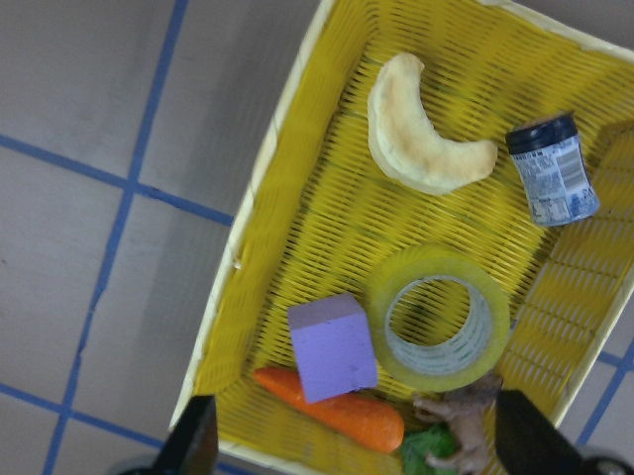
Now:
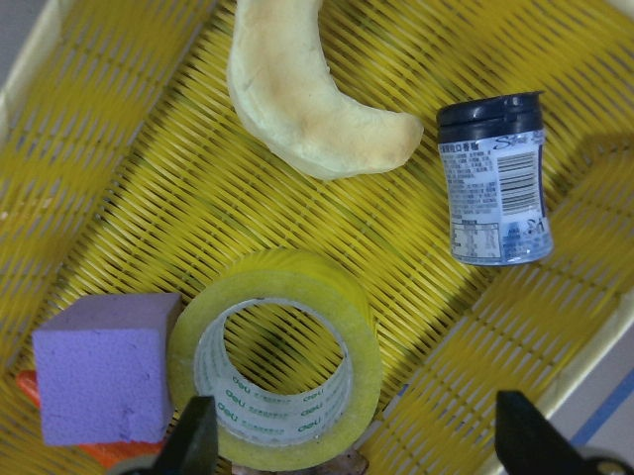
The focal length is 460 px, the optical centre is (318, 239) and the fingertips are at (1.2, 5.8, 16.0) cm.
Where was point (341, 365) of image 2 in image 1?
[470, 315]
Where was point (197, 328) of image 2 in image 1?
[384, 307]
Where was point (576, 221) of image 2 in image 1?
[608, 182]
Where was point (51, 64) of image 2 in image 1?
[271, 166]
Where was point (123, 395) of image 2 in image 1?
[350, 359]
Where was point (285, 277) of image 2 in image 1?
[435, 261]
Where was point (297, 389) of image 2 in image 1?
[440, 340]
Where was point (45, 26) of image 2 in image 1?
[269, 145]
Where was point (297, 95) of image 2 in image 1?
[419, 148]
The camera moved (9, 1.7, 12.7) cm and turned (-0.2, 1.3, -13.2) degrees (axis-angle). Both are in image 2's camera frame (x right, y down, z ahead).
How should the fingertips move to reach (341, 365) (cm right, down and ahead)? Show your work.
In image 1: (470, 315)
Lens distortion: small
With the camera's turn undone = (470, 315) rotated by (0.2, -1.3, 13.2) degrees = (438, 344)
Disparity in x = 438 - 341 = 97 px
Pixels from centre = 438 - 318 = 120 px
Depth = (focal length · move right - pixels from centre · move ahead) / disparity = (460 · 9 - 120 · 12.7) / 97 = (4140 - 1524) / 97 = 2616 / 97 = 27.0 cm
Right of the camera = (x - centre x) · depth / focal length = (341 - 318) · 27.0 / 460 = 1.4 cm
Down from the camera = (y - centre y) · depth / focal length = (365 - 239) · 27.0 / 460 = 7.4 cm
Offset = (right, down, depth) - fingertips = (1.4, 7.4, 27.0) - (1.2, 5.8, 16.0) = (0.2, 1.6, 11.0) cm
Is that point where the fingertips would close? no
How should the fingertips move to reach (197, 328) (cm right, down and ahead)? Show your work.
In image 1: (384, 307)
Lens distortion: small
With the camera's turn undone = (384, 307) rotated by (0.2, -1.3, 13.2) degrees = (356, 317)
Disparity in x = 356 - 197 = 159 px
Pixels from centre = 356 - 318 = 38 px
Depth = (focal length · move right - pixels from centre · move ahead) / disparity = (460 · 9 - 38 · 12.7) / 159 = (4140 - 482.6) / 159 = 3657.4 / 159 = 23.0 cm
Right of the camera = (x - centre x) · depth / focal length = (197 - 318) · 23.0 / 460 = -6.0 cm
Down from the camera = (y - centre y) · depth / focal length = (328 - 239) · 23.0 / 460 = 4.5 cm
Offset = (right, down, depth) - fingertips = (-6.0, 4.5, 23.0) - (1.2, 5.8, 16.0) = (-7.2, -1.3, 7.0) cm
Is that point where the fingertips would close? no
